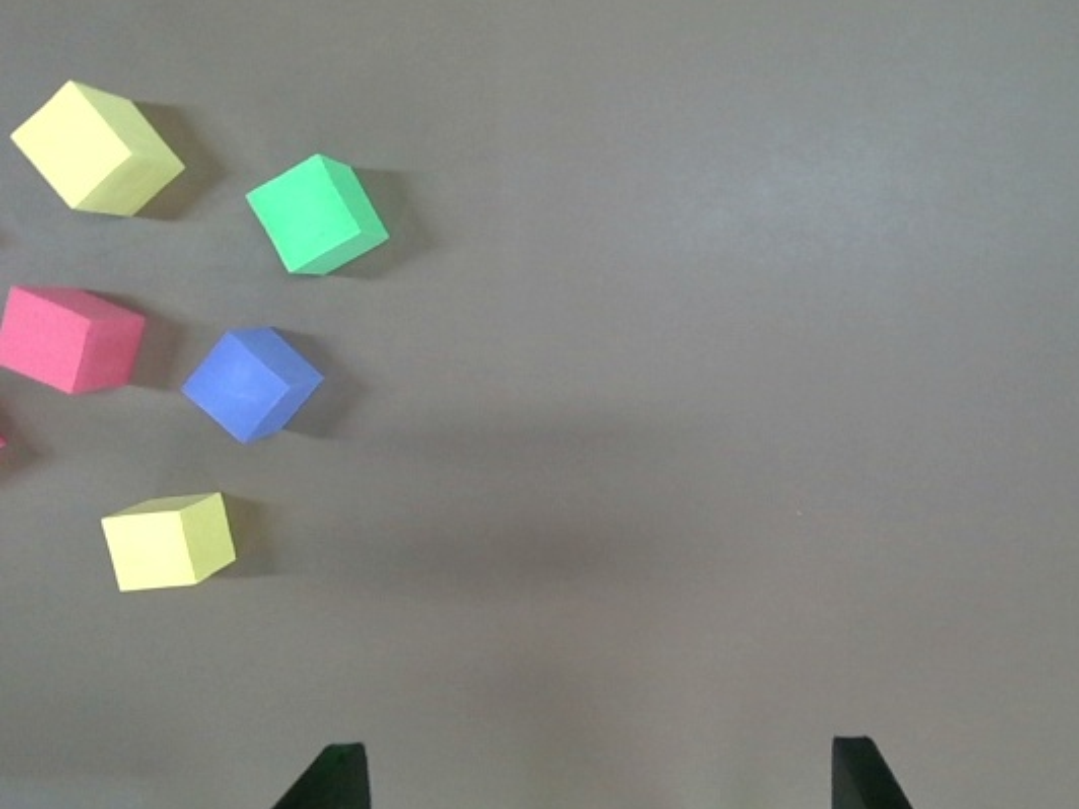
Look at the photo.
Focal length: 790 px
Prompt: how wide would u say the green cube located at (317, 215) is
(Unit: centimetres) Format: JSON
Response: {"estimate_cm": 7.4}

Prompt: what is distance of the red foam cube located at (65, 337) to the camera
(Unit: centimetres) Format: JSON
Response: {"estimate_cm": 56.8}

Prompt: How far from the camera would you say the green cube located at (317, 215) is? (Unit: centimetres) Format: JSON
Response: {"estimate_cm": 54.7}

